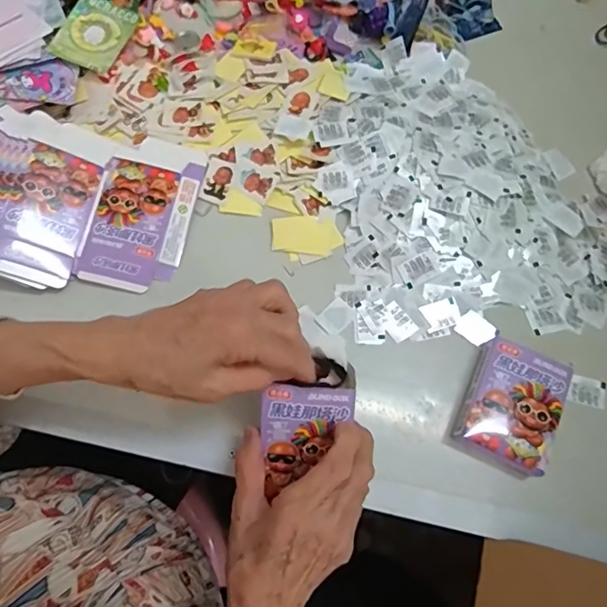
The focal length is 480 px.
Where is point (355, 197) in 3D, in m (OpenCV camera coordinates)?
(0.046, -0.096, 0.456)

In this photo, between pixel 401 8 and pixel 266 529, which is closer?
pixel 266 529

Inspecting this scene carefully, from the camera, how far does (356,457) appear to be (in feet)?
1.035

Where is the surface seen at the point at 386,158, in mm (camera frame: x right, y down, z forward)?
(73, -131, 455)

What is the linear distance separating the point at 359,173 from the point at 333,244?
6.9 centimetres

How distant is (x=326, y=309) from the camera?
0.429m

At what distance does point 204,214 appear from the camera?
450mm

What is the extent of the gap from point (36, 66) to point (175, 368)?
1.237 ft

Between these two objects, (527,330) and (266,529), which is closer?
(266,529)

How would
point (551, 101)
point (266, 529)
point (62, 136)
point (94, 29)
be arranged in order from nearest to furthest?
point (266, 529)
point (62, 136)
point (94, 29)
point (551, 101)

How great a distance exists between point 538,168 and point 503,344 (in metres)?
0.180

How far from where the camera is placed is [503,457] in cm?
37.6

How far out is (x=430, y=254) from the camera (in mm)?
439

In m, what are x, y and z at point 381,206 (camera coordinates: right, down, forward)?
(0.069, -0.086, 0.448)

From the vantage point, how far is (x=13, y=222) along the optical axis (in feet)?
1.287

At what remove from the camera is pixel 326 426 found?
34.0 cm

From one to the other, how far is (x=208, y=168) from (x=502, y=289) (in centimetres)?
28.8

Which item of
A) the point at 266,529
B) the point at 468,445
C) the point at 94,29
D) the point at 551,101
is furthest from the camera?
the point at 551,101

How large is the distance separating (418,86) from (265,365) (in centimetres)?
34.9

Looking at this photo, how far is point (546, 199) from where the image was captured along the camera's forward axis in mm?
466

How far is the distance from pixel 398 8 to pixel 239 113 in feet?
0.668

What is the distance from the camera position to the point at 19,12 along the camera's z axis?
471mm

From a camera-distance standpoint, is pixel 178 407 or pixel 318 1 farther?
pixel 318 1
